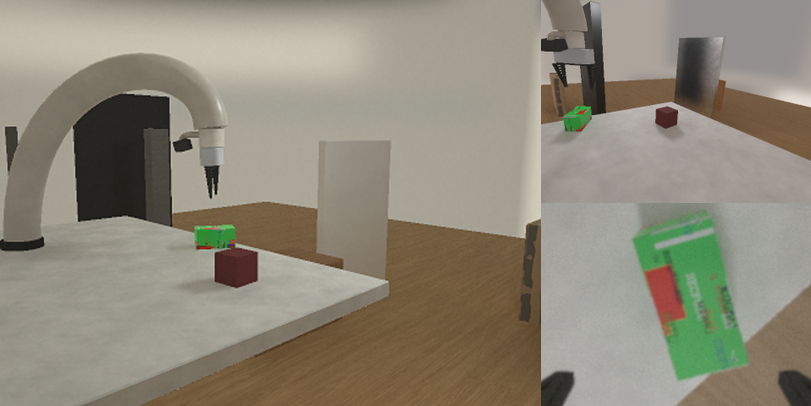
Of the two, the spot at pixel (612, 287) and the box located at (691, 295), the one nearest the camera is the box located at (691, 295).
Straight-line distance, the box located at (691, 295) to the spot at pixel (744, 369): 947 millimetres.
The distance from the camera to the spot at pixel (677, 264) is 178 millimetres.
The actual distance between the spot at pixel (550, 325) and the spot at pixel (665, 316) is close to 102 millimetres.
